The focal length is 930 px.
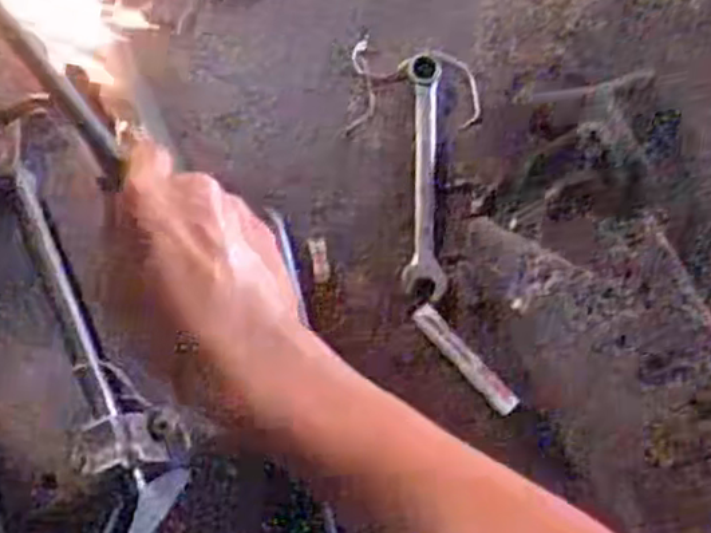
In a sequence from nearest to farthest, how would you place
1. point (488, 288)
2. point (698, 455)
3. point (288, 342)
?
1. point (288, 342)
2. point (698, 455)
3. point (488, 288)

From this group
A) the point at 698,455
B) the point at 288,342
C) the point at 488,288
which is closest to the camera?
the point at 288,342

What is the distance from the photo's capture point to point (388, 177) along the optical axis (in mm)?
729

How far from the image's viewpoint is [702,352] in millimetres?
633

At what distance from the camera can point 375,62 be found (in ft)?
2.46

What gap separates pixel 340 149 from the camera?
2.416 feet

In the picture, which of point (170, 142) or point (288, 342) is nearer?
point (288, 342)

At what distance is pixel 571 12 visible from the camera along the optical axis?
2.456ft

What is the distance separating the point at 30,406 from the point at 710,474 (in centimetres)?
45.1

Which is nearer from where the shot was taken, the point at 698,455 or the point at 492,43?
the point at 698,455

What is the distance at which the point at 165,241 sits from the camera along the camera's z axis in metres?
0.39

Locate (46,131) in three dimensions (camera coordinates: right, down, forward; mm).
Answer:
(-202, -88, 605)

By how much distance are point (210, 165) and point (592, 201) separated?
0.29 metres

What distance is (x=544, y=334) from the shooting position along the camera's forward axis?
0.66 m

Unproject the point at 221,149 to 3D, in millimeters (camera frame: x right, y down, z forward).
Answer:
(-106, -93, 734)

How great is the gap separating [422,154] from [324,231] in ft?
0.32

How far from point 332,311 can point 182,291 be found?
327 mm

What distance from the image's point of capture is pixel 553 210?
26.92 inches

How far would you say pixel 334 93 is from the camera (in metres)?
0.75

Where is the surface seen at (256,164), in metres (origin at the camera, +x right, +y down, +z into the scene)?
(-0.078, -0.081, 0.734)

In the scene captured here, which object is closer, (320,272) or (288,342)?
(288,342)

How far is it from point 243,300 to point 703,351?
1.247 ft

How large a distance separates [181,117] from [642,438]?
0.42 meters
